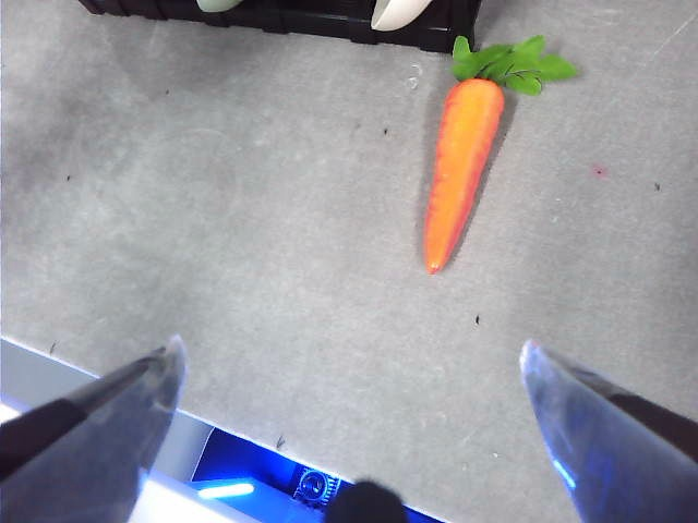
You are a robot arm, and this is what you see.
> Is the fingertip distance to the carrot @ x=473, y=108 shorter than 0.6 m?
Yep.
